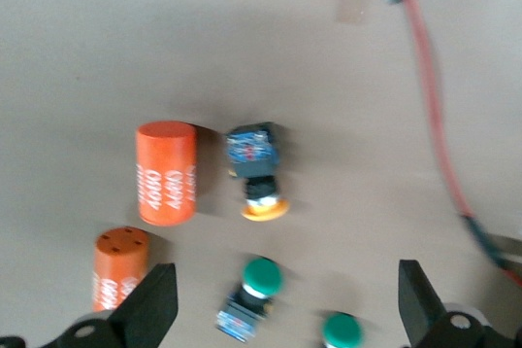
### Sliding a ruler held flat across the picture from its top edge downward, which of the green-capped button at (262, 273) or the orange cylinder at (165, 143) does the ruler reach first? Answer in JSON.
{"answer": "the orange cylinder"}

### With x counting up from the image's left edge, would assigning the orange cylinder at (165, 143)'s x to the green-capped button at (262, 273) by mistake give an x that is too large or too small? Answer in JSON.
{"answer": "too small"}

### If the gripper is at the image centre, which way, right or left, must it move in the image to reach the orange cylinder at (165, 143)? Answer in JSON.
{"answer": "left"}

### Compared with the orange cylinder at (165, 143), does the green-capped button at (262, 273) have more room between it and the photo's bottom edge? Answer in JSON.
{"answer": "no"}

